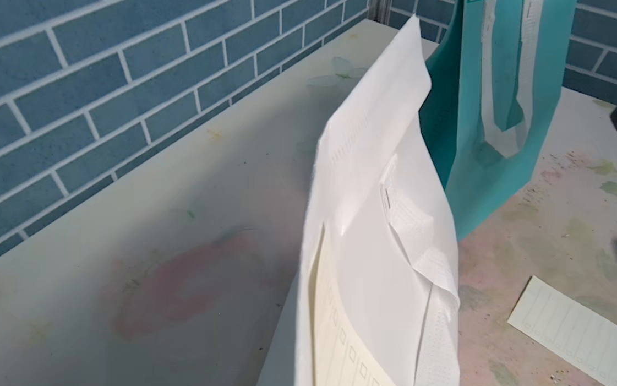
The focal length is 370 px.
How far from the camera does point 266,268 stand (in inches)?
15.45

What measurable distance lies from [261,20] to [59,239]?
407 mm

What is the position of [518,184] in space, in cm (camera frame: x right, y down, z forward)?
(25.5, -0.6, 46.4)

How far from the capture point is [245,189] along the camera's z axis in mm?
476

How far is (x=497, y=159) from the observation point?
394 millimetres

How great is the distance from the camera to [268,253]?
408mm

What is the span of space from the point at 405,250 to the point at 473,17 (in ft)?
0.627

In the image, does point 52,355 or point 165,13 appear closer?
point 52,355

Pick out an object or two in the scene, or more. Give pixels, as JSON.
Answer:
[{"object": "bag", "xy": [358, 206]}]

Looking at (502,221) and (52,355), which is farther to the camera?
(502,221)

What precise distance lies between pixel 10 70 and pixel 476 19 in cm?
40.1

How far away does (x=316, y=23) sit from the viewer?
0.725m

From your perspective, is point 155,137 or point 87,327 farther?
point 155,137

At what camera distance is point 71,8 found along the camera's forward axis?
0.383 metres

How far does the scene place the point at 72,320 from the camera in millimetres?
344

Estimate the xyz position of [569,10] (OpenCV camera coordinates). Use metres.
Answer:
(0.255, -0.162, 0.405)

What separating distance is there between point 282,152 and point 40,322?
337 mm

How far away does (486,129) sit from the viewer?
0.355m
